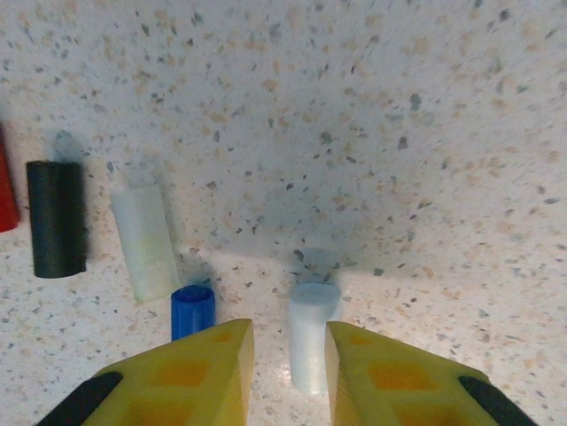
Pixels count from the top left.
**how to center the jaws on the red cap seen at [5, 201]? left or right, up or down, how much
Give it in meters.**
Left by 0.098 m, up by 0.023 m

**how to center the jaws on the black cap seen at [56, 218]? left or right, up or down, how much
Give it in meters.**
Left by 0.075 m, up by 0.021 m

**how to center the jaws on the translucent white cap seen at [144, 245]? left or right, up or down, how much
Give it in meters.**
Left by 0.047 m, up by 0.012 m

**Which side would I find the small blue cap seen at [192, 311] on relative to my fingers, left or right?**
Left

**Estimate how much forward motion is left before the fingertips draw level with the small blue cap seen at [192, 311]. Give it in meters.**
0.015 m

